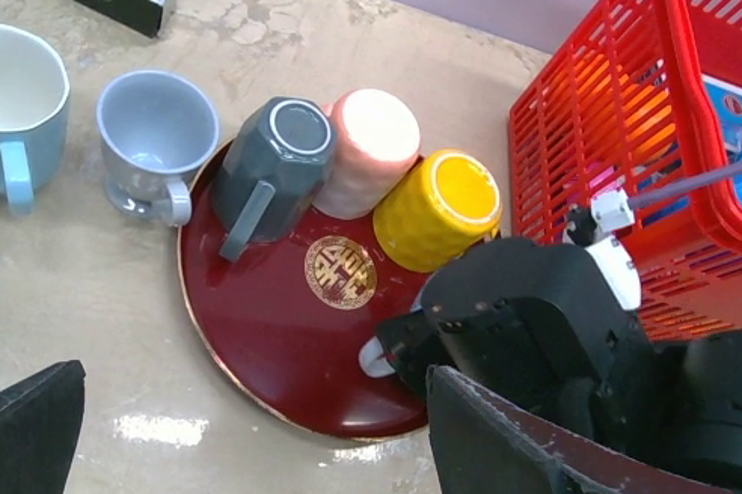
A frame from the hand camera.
- To get the yellow cup sliding away from the dark grey mug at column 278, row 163, which side of it do I hit, left or right, camera view? Return JSON.
- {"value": "left"}
- If you trim the photo inward from its right edge, which gets cut off first, the yellow cup or the dark grey mug? Return JSON.
- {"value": "the yellow cup"}
